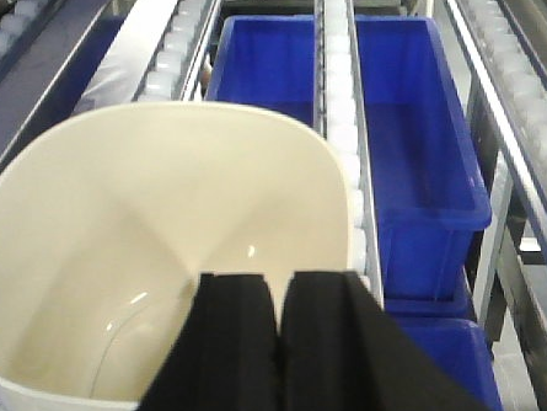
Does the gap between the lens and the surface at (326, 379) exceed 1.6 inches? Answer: yes
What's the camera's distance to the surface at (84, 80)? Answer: 20.1 inches
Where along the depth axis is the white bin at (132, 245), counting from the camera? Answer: 11.3 inches
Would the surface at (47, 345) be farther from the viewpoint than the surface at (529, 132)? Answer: no
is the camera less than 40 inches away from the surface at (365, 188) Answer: yes
